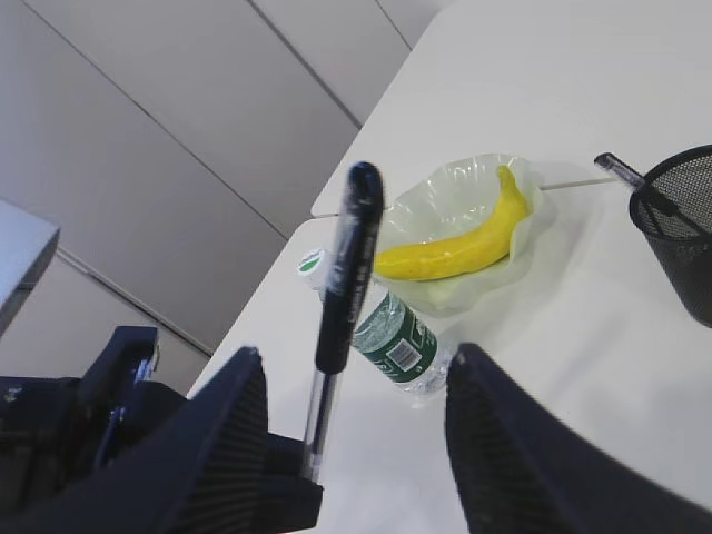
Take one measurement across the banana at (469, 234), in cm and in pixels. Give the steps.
Actual size ≈ 15.5 cm
Opposite edges: (407, 279), (523, 196)
Size in the image = sqrt((523 - 407)^2 + (279 - 196)^2) = 143 px
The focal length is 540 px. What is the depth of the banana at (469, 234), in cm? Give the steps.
Distance from the camera = focal length * actual size / size in the image = 540 * 15.5 / 143 = 58.5 cm
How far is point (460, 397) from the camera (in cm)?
10.5
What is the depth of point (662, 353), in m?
0.401
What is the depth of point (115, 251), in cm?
127.5
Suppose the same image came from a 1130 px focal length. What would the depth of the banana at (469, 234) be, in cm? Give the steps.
Distance from the camera = focal length * actual size / size in the image = 1130 * 15.5 / 143 = 122.5 cm
